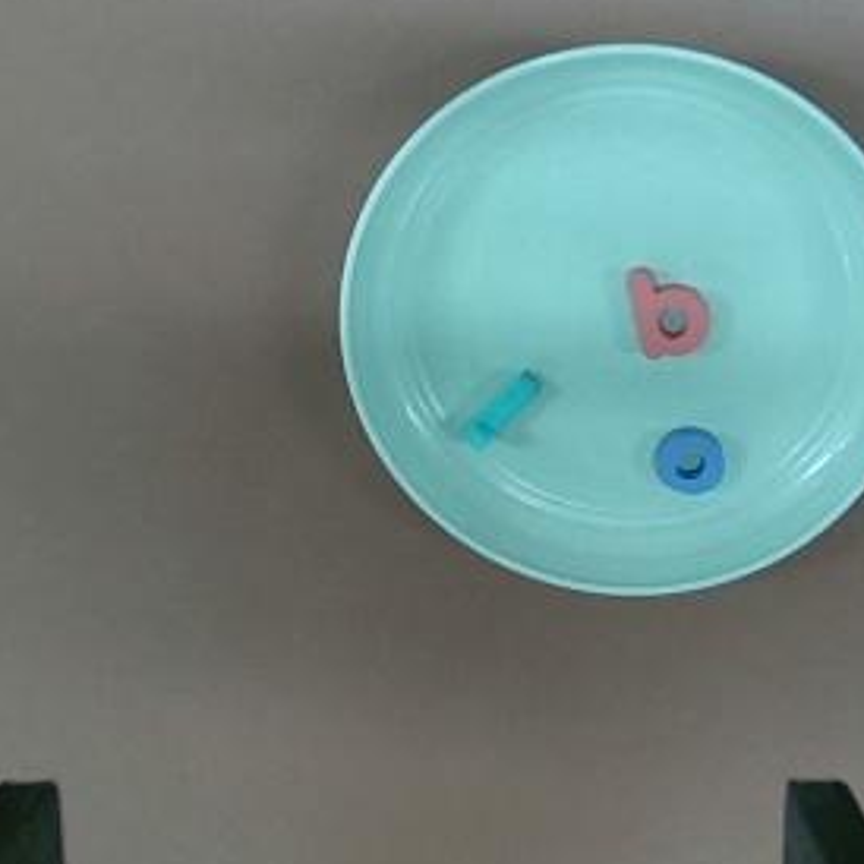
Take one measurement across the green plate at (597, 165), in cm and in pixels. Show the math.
Actual size: about 19.6 cm
Edge pixels: (632, 45), (632, 594)
Apparent size = 594 - 45 = 549 px
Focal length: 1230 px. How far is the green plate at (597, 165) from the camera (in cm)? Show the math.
Depth = focal length * actual size / apparent size = 1230 * 19.6 / 549 = 43.9 cm
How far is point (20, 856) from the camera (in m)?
0.136
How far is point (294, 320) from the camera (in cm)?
45.6
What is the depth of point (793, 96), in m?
0.381
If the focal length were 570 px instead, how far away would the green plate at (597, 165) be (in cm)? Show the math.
Depth = focal length * actual size / apparent size = 570 * 19.6 / 549 = 20.3 cm
